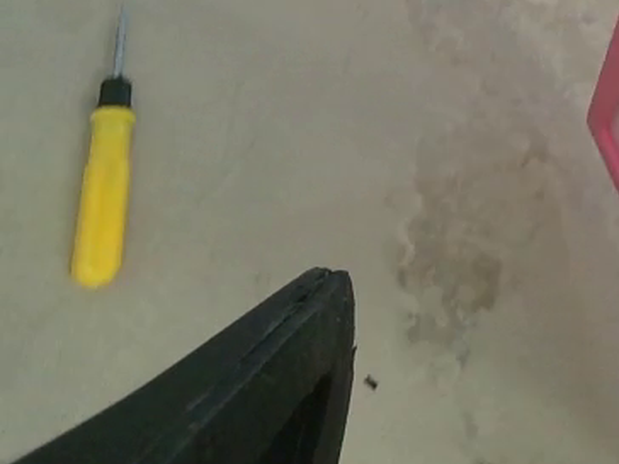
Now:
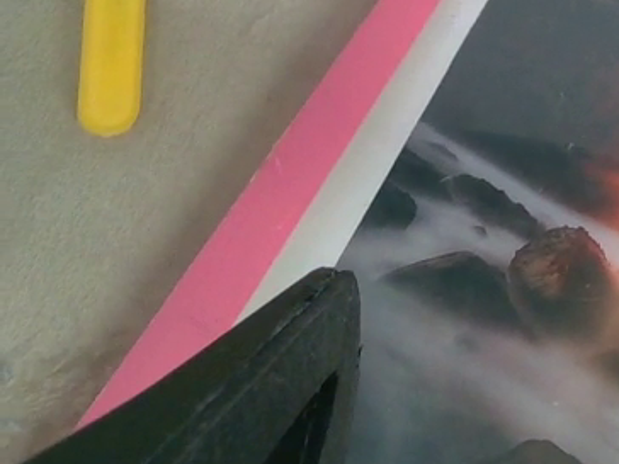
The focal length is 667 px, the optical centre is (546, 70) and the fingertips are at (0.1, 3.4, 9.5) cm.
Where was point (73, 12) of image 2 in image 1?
[73, 197]
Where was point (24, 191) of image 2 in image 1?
[28, 331]
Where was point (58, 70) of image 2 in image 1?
[59, 241]
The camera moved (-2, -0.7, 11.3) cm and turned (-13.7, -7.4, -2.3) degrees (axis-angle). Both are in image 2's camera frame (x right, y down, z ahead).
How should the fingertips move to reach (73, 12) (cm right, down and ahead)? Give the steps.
In image 1: (73, 197)
Lens distortion: small
Corrected for the turn = (73, 197) rotated by (13.7, 7.4, 2.3) degrees = (196, 17)
Parallax in x = 196 - 73 = 123 px
Pixels from centre = 196 - 546 = -350 px
Depth = (focal length · move right - pixels from centre · move ahead) / parallax = (667 · (-2) - (-350) · 11.3) / 123 = (-1334 - (-3955)) / 123 = 2621 / 123 = 21.3 cm
Right of the camera ≈ -15.3 cm
Down from the camera ≈ -1.9 cm
Offset = (right, down, depth) - fingertips = (-15.3, -1.9, 21.3) - (0.1, 3.4, 9.5) = (-15.4, -5.3, 11.8) cm
Between the fingers? no
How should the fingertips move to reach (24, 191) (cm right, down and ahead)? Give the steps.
In image 1: (28, 331)
Lens distortion: small
Corrected for the turn = (28, 331) rotated by (13.7, 7.4, 2.3) degrees = (172, 130)
Parallax in x = 172 - 24 = 148 px
Pixels from centre = 172 - 546 = -374 px
Depth = (focal length · move right - pixels from centre · move ahead) / parallax = (667 · (-2) - (-374) · 11.3) / 148 = (-1334 - (-4226.2)) / 148 = 2892.2 / 148 = 19.5 cm
Right of the camera ≈ -15.5 cm
Down from the camera ≈ 3.6 cm
Offset = (right, down, depth) - fingertips = (-15.5, 3.6, 19.5) - (0.1, 3.4, 9.5) = (-15.6, 0.2, 10.0) cm
Between the fingers? no
